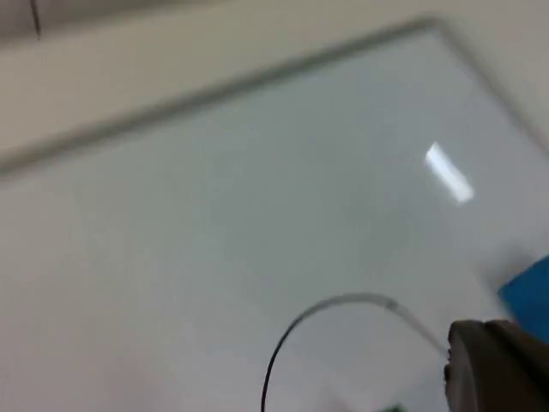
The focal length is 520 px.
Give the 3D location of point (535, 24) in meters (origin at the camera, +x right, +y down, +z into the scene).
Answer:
(0.241, -0.179, 0.497)

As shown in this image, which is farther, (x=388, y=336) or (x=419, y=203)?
(x=419, y=203)

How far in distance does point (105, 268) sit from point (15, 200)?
0.224 feet

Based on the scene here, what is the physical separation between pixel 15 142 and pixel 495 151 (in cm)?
34.3

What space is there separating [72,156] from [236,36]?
15.8cm

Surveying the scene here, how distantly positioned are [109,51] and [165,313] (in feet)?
0.64

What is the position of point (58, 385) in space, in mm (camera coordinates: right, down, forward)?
(-116, 90, 282)

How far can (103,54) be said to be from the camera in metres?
0.38

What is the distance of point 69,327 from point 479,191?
11.57 inches

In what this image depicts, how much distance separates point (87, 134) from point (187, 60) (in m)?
0.10

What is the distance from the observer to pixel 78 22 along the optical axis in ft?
1.25

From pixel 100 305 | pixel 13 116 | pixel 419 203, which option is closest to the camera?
pixel 100 305

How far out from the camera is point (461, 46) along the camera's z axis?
455 millimetres

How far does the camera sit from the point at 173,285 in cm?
31.6

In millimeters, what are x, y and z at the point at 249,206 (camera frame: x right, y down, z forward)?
(-19, -6, 348)

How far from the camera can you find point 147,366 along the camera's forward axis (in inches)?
11.60

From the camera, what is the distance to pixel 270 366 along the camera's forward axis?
0.31 meters

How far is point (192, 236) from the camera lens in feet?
1.09

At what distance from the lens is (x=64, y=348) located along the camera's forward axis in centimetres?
29.0

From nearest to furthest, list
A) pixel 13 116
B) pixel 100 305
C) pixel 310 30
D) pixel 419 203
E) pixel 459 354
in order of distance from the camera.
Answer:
pixel 459 354, pixel 100 305, pixel 13 116, pixel 419 203, pixel 310 30

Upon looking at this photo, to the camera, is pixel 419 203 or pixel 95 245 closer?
pixel 95 245

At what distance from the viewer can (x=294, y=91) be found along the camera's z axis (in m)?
0.40

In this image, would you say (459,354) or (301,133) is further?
(301,133)
